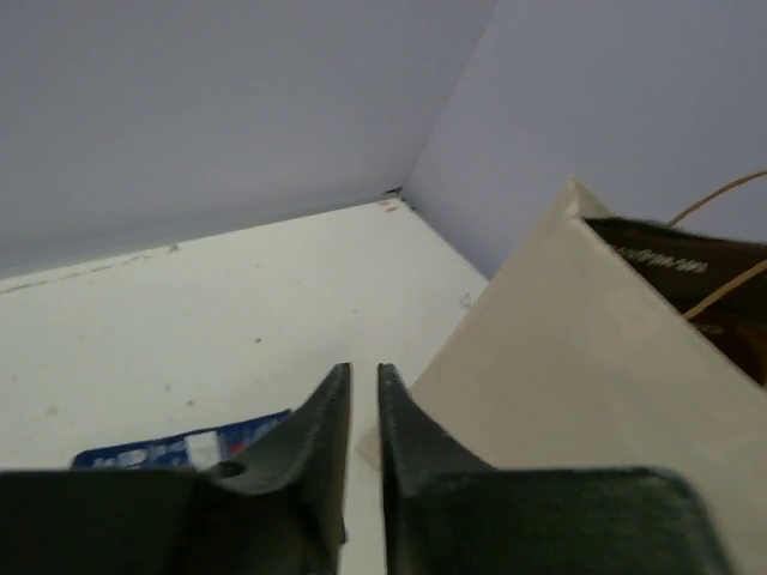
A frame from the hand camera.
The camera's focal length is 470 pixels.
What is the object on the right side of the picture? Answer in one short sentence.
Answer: It is a pale paper bag or box-like container with a thin tan cord at its opening.
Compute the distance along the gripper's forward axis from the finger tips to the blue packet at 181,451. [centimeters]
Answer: 8.7 centimetres forward.
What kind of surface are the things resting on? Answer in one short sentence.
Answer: They are on a white surface with small dark marks, next to plain pale walls.
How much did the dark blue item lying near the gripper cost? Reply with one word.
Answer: Unknown
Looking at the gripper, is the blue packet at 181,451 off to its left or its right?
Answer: I'm going with left.
